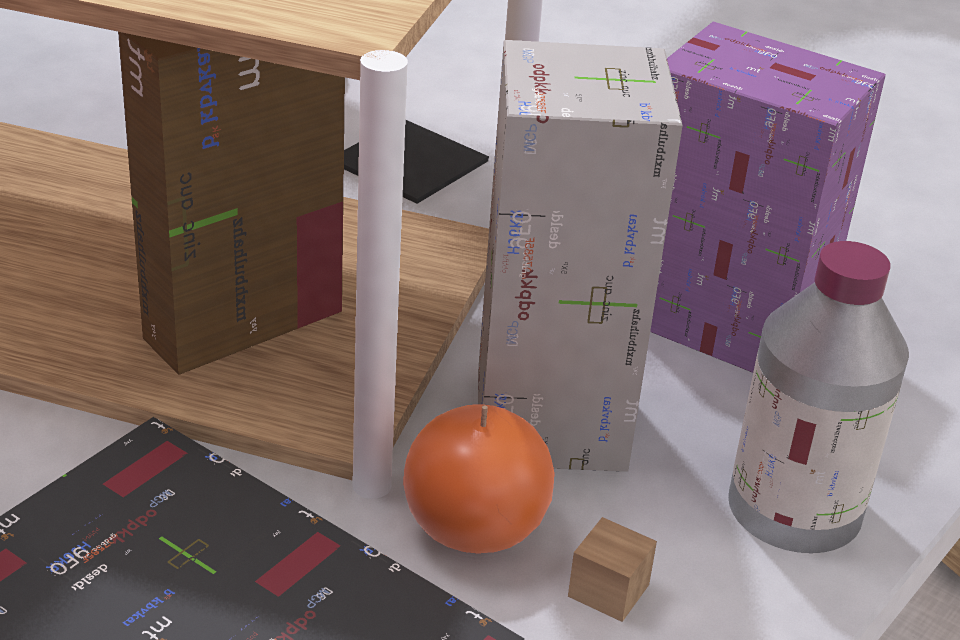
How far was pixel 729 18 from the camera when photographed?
1.200 metres

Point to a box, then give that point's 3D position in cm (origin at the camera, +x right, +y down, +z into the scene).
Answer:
[756,183], at (13.8, -6.8, 77.4)

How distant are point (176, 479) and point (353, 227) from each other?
0.795 feet

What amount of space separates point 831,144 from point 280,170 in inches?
10.47

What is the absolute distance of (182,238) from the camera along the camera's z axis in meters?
0.740

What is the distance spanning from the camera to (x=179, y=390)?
77.4 cm

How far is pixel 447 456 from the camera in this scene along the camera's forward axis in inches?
26.61

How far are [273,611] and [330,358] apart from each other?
0.186 metres

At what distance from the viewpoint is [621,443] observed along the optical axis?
2.461 ft

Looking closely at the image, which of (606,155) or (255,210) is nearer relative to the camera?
(606,155)

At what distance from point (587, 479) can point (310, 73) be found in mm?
236

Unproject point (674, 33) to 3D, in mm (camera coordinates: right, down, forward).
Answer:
(147, -216, 1172)

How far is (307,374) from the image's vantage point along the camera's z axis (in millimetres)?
791

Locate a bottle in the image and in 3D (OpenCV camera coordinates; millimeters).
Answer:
(820, 406), at (148, 38, 674)

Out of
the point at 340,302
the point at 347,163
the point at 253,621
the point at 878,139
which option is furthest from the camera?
the point at 878,139

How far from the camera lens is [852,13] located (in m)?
1.222

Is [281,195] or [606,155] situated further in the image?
[281,195]

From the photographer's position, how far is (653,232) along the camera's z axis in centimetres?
67.9

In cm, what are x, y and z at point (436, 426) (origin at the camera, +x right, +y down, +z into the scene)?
(-1.9, 4.7, 69.1)
